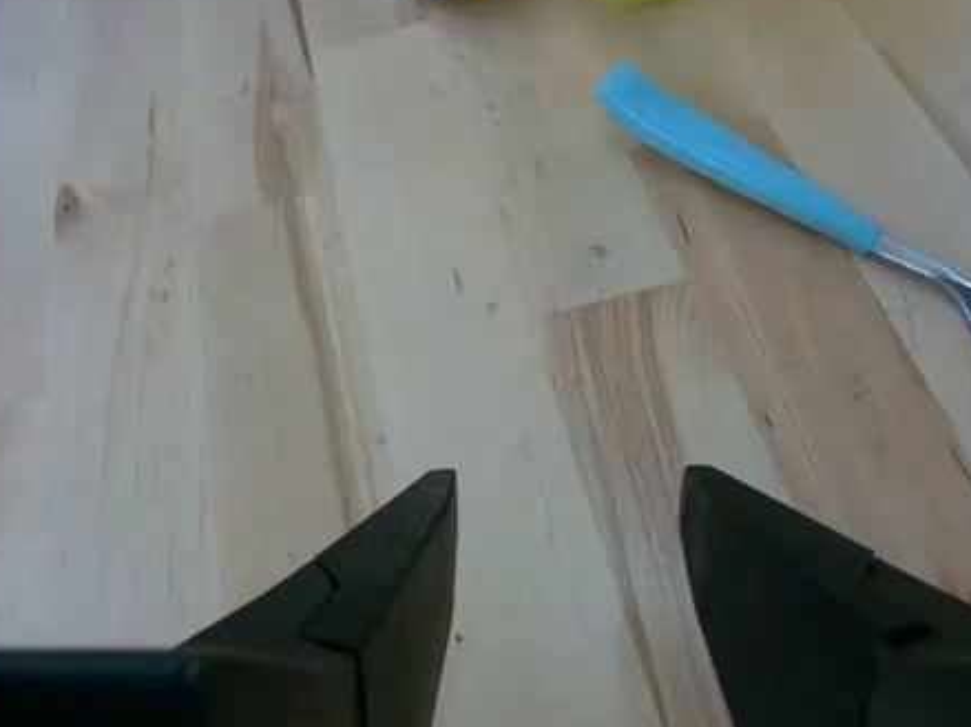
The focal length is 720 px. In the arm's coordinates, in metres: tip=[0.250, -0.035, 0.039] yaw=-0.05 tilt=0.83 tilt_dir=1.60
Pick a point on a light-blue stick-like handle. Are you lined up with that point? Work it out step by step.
Light-blue stick-like handle: pixel (664, 122)
Going straight down, the gripper lands at: (575, 574)
Gap right in the image ~ 0.030 m
Gap up in the image ~ 0.122 m
Image right, in the arm's axes = (cos(yaw), sin(yaw)) = (cos(-0.05), sin(-0.05)) = (0.999, -0.050)
Image up, in the arm's axes = (-sin(yaw), cos(yaw)) = (0.050, 0.999)
Move = gap right * image right + gap up * image up = 0.030 * (0.999, -0.050) + 0.122 * (0.050, 0.999) = (0.036, 0.120) m
Target = tip + move = (0.250, -0.035) + (0.036, 0.120) = (0.286, 0.085) m
Length of the move = sqrt(0.036**2 + 0.120**2) = 0.125 m
Lined up (within 0.02 m)? 0.125 >= 0.02, so no
